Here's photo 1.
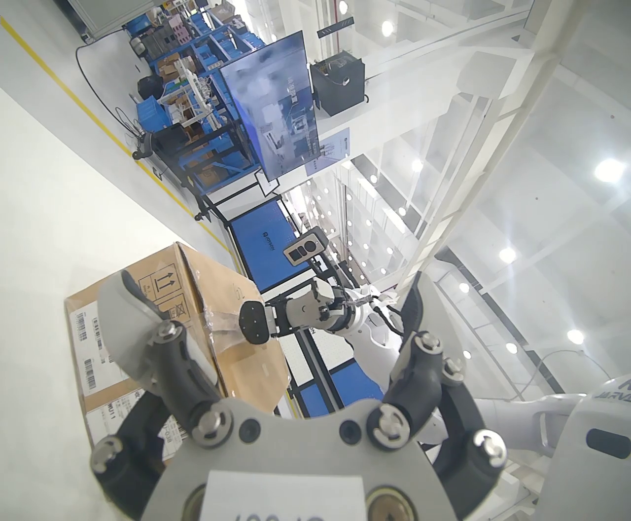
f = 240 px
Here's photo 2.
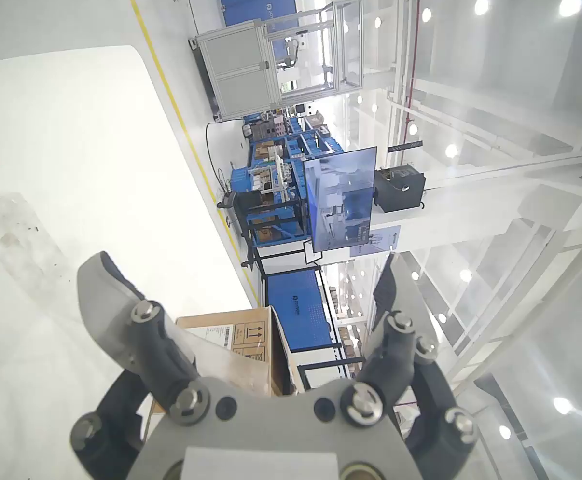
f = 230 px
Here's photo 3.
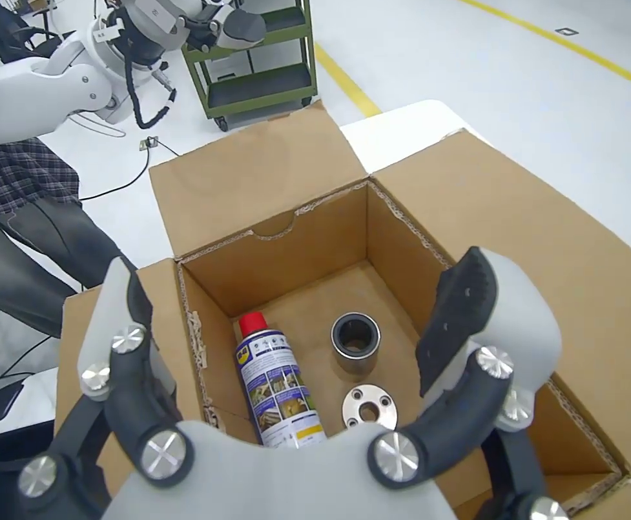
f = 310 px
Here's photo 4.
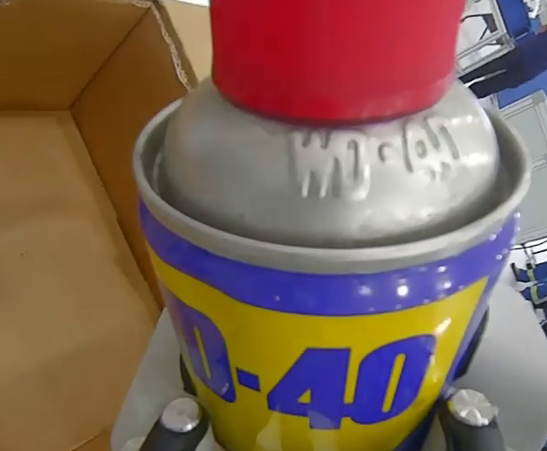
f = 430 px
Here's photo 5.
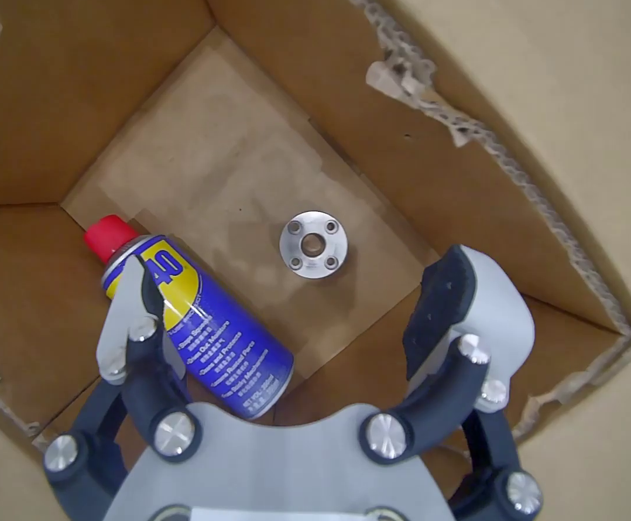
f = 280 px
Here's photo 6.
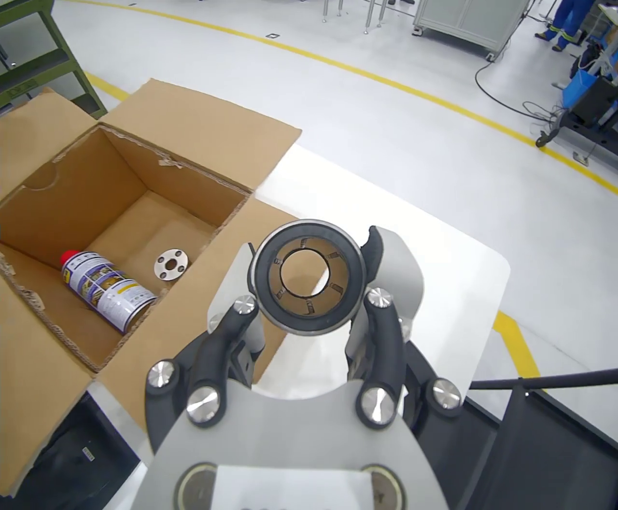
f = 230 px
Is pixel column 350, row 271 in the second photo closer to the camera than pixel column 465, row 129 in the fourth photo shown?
no

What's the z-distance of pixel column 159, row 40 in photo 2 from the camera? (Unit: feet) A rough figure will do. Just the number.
6

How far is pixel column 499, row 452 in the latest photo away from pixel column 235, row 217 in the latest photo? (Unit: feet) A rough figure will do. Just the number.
2

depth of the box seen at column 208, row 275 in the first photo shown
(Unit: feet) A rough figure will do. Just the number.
1

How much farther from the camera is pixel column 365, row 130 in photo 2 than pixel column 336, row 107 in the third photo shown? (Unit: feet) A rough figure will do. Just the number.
13

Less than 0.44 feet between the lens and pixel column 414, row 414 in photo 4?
yes

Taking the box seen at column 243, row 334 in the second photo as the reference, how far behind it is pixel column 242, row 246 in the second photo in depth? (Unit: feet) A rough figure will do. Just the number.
10

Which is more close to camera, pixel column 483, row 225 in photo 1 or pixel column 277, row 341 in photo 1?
pixel column 277, row 341 in photo 1

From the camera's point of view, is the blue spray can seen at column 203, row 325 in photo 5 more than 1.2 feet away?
no

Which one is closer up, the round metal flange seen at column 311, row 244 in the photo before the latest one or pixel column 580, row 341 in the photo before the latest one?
pixel column 580, row 341 in the photo before the latest one

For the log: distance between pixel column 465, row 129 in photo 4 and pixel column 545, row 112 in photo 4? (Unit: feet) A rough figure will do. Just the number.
12

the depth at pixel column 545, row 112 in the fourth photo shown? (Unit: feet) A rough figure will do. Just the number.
10

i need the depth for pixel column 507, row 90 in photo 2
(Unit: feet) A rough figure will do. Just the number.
11

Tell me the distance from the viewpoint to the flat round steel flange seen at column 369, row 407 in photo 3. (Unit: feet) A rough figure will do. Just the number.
1

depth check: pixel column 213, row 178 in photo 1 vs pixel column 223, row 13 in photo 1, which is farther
pixel column 223, row 13 in photo 1

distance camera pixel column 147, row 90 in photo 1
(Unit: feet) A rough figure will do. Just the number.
10

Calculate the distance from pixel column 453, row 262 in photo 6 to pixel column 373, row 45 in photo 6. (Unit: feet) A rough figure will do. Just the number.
9

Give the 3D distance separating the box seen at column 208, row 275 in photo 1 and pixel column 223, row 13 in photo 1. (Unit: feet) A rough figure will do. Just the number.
20

